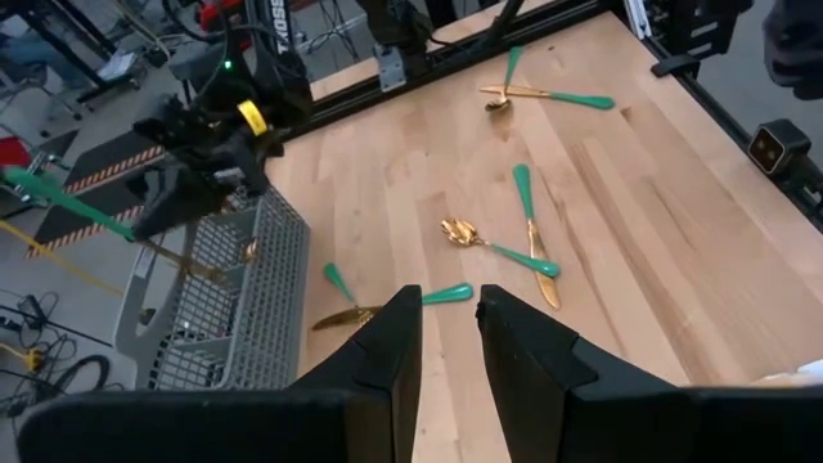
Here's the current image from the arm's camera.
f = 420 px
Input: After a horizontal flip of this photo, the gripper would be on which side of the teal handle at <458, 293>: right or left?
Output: right
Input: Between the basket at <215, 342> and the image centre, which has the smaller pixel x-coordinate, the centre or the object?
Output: the object
